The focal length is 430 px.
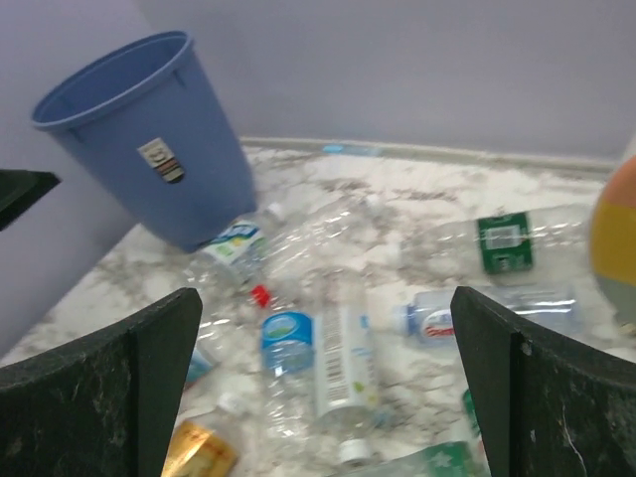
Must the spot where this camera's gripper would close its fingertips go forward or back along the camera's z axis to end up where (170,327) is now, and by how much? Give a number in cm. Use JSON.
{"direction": "back", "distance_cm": 2.5}

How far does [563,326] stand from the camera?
0.419m

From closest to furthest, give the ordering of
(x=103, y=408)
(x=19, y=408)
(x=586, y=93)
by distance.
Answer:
(x=19, y=408) < (x=103, y=408) < (x=586, y=93)

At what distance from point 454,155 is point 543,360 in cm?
62.4

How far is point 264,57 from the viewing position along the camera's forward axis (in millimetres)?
763

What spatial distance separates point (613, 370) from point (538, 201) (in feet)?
1.733

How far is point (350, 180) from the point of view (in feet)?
2.339

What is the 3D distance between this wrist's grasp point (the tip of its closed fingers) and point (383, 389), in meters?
0.335

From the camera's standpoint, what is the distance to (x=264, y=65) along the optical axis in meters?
0.776

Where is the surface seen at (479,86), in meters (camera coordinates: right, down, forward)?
(0.222, -0.208, 0.578)

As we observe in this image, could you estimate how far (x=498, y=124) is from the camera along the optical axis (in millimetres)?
605

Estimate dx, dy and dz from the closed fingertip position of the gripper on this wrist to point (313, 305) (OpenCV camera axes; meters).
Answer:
(-0.007, 0.067, 0.408)

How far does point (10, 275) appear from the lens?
0.743 metres

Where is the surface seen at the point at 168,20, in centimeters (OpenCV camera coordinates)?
(-28.1, -41.2, 82.7)

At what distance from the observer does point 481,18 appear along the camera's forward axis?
512mm

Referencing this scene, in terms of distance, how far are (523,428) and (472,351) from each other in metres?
0.036

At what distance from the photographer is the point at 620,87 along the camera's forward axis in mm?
479

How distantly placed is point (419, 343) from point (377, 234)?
186 mm

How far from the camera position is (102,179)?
0.613 meters

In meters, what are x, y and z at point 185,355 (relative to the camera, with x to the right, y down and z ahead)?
(-0.041, 0.037, 0.137)

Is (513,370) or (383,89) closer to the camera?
(513,370)

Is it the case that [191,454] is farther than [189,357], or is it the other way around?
[191,454]

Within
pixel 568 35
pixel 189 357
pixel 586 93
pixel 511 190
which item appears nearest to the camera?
pixel 189 357

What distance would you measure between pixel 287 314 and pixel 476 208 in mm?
290

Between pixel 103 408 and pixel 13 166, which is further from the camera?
pixel 13 166

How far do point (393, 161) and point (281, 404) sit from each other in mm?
421

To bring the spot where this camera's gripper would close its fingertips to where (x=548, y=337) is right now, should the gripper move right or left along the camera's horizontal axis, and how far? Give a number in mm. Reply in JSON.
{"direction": "right", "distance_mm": 50}
